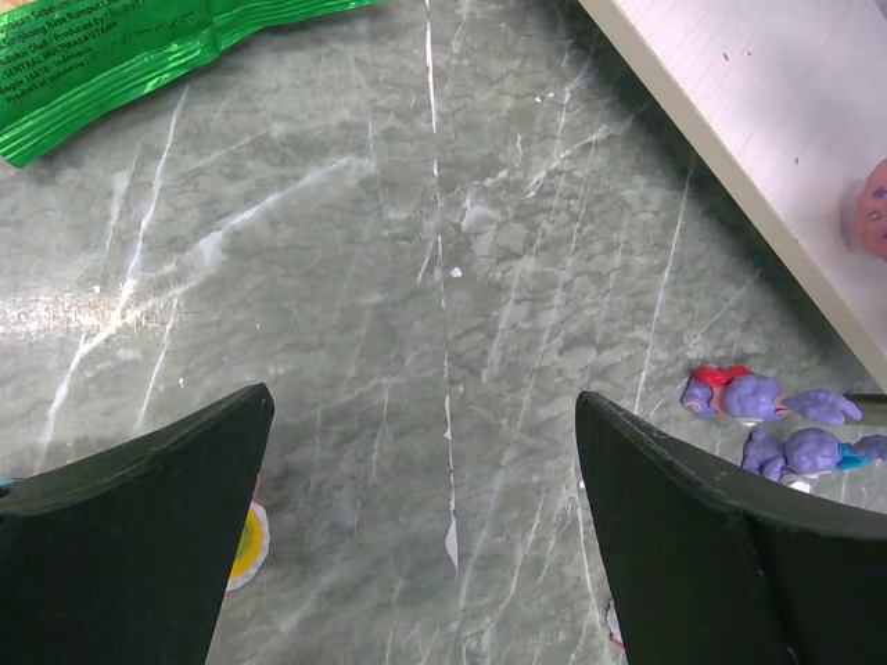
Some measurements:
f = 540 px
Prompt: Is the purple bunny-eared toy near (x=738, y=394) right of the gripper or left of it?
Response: Confirmed: right.

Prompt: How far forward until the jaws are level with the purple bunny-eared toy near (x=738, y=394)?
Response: Approximately 9.6 centimeters.

